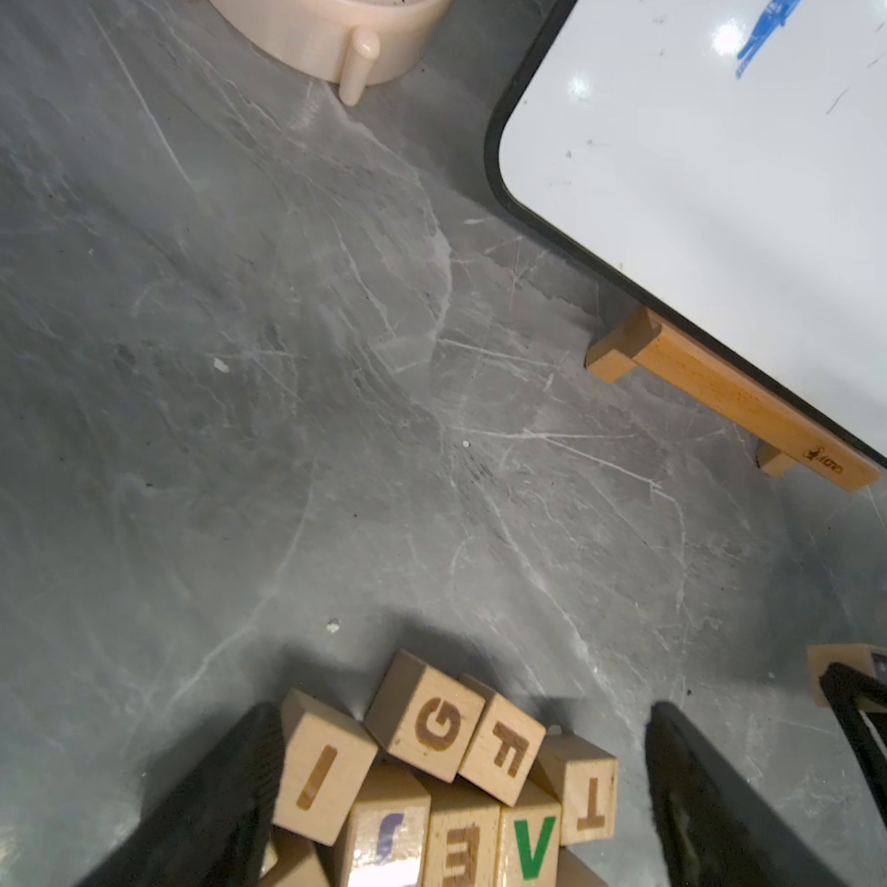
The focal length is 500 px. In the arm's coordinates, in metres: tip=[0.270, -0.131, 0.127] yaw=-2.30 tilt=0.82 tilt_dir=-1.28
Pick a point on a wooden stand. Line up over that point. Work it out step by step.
Wooden stand: at (646, 343)
Going straight down, the gripper lands at: (329, 640)
Error right in the image ≈ 0.122 m
Error up in the image ≈ 0.118 m
Image right, in the arm's axes = (cos(yaw), sin(yaw)) = (cos(-2.30), sin(-2.30)) = (-0.666, -0.746)
Image up, in the arm's axes = (-sin(yaw), cos(yaw)) = (0.746, -0.666)
Move = error right × image right + error up × image up = 0.122 × (-0.666, -0.746) + 0.118 × (0.746, -0.666) = (0.007, -0.170) m
Target = tip + move = (0.270, -0.131) + (0.007, -0.170) = (0.277, -0.301) m
Distance to move = √(0.007² + (-0.170)²) = 0.170 m
Already lined up (within 0.02 m)? 0.170 ≥ 0.02, so no
